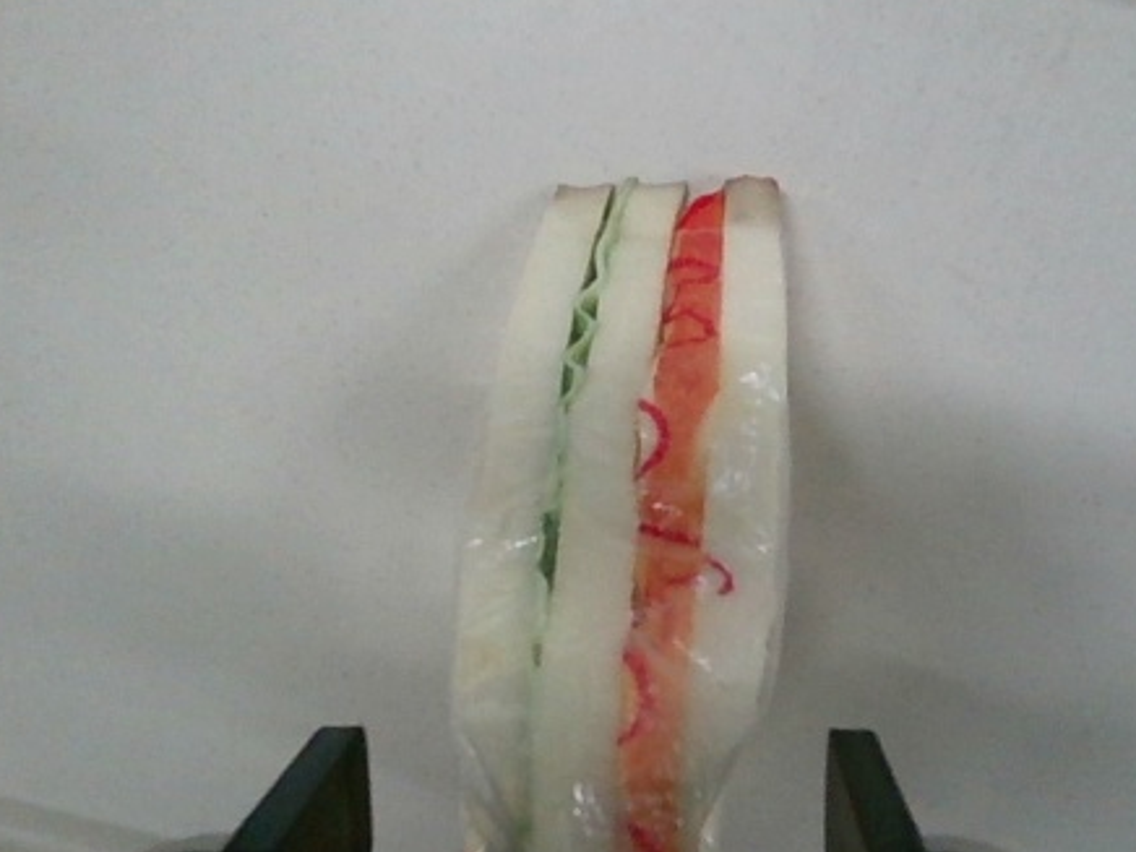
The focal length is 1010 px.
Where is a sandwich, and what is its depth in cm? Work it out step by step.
Position in the image: (624, 608)
Opposite edges: (456, 602), (783, 625)
Span in the image = √((783 − 456)² + (625 − 602)²) = 328 px
True span ≈ 5.1 cm
Distance = focal length × true span ÷ span in the image = 1010 × 5.1 ÷ 328 = 15.7 cm
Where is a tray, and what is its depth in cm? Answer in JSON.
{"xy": [152, 269], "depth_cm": 21.7}
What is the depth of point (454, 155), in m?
0.209
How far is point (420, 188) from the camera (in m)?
0.211
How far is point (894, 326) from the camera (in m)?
0.211
